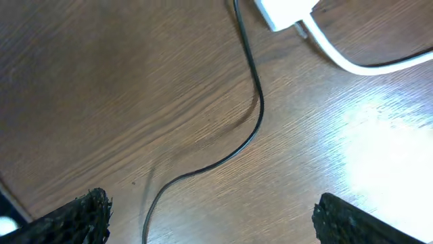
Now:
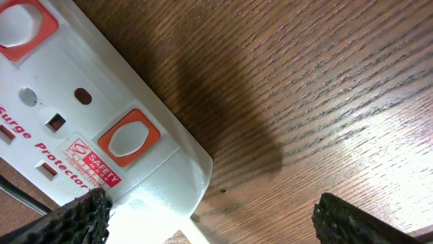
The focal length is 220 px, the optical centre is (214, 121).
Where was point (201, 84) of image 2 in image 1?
out of view
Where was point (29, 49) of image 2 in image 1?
out of view
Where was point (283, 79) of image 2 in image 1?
out of view
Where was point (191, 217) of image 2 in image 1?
[301, 29]
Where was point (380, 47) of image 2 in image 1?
out of view
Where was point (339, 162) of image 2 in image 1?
out of view
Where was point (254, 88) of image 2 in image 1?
out of view
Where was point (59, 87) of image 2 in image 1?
out of view
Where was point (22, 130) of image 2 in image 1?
out of view
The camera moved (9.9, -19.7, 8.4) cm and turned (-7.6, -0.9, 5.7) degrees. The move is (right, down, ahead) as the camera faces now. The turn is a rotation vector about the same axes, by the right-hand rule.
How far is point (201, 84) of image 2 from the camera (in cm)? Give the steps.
Match in image 1: out of view, so can't triangulate
Estimated depth ≈ 10.5 cm
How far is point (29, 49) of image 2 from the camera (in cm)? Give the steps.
Match in image 1: out of view, so can't triangulate
Estimated depth ≈ 8.0 cm
